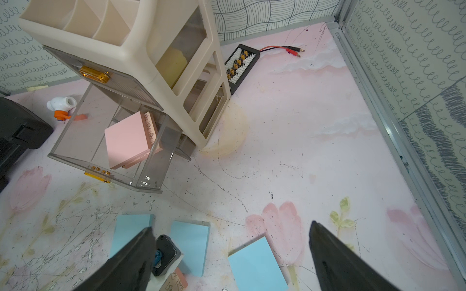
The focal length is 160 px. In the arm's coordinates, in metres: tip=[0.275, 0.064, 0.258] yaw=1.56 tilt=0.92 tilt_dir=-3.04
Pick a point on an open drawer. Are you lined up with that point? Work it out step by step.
Open drawer: at (155, 155)
Going straight down, the gripper lands at: (249, 230)
Gap right in the picture: about -0.129 m
Gap up in the picture: about 0.092 m
Picture right, in the arm's axes = (cos(yaw), sin(yaw)) = (cos(1.56), sin(1.56)) = (0.011, 1.000)
Picture up, in the arm's axes = (-sin(yaw), cos(yaw)) = (-1.000, 0.011)
Move = gap right * picture right + gap up * picture up = -0.129 * (0.011, 1.000) + 0.092 * (-1.000, 0.011) = (-0.093, -0.128) m
Goal = tip + move = (0.275, 0.064) + (-0.093, -0.128) = (0.182, -0.064) m
Distance to move = sqrt((-0.093)^2 + (-0.128)^2) = 0.158 m
Lined up (within 0.02 m)? 0.158 >= 0.02, so no
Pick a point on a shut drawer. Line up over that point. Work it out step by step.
Shut drawer: at (113, 83)
Going straight down, the gripper lands at: (249, 230)
Gap right in the picture: about -0.179 m
Gap up in the picture: about 0.176 m
Picture right, in the arm's axes = (cos(yaw), sin(yaw)) = (cos(1.56), sin(1.56)) = (0.011, 1.000)
Picture up, in the arm's axes = (-sin(yaw), cos(yaw)) = (-1.000, 0.011)
Move = gap right * picture right + gap up * picture up = -0.179 * (0.011, 1.000) + 0.176 * (-1.000, 0.011) = (-0.178, -0.177) m
Goal = tip + move = (0.275, 0.064) + (-0.178, -0.177) = (0.097, -0.113) m
Distance to move = sqrt((-0.178)^2 + (-0.177)^2) = 0.251 m
Already lined up (within 0.02 m)? 0.251 >= 0.02, so no
